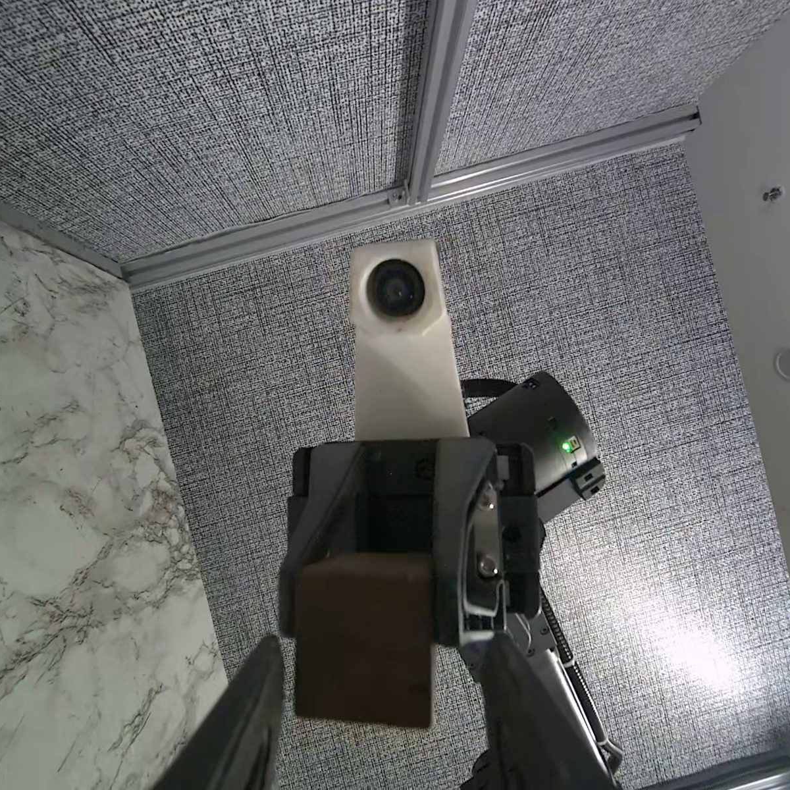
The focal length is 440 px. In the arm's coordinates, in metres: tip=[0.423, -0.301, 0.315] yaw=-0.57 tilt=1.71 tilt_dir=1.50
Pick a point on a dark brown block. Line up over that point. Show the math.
Dark brown block: at (363, 663)
Spot straight below the gripper: (380, 661)
Offset right in the picture ≈ -0.003 m
Offset up in the picture ≈ -0.004 m
Picture right, in the arm's axes = (cos(yaw), sin(yaw)) = (cos(-0.57), sin(-0.57)) = (0.842, -0.540)
Picture up, in the arm's axes = (-sin(yaw), cos(yaw)) = (0.540, 0.842)
Move = offset right × picture right + offset up × picture up = -0.003 × (0.842, -0.540) + (-0.004) × (0.540, 0.842) = (-0.005, -0.002) m
New position = tip + move = (0.423, -0.301) + (-0.005, -0.002) = (0.418, -0.303) m
Distance to move = √((-0.005)² + (-0.002)²) = 0.005 m
Lined up before the move (within 0.02 m)? 0.005 < 0.02, so yes
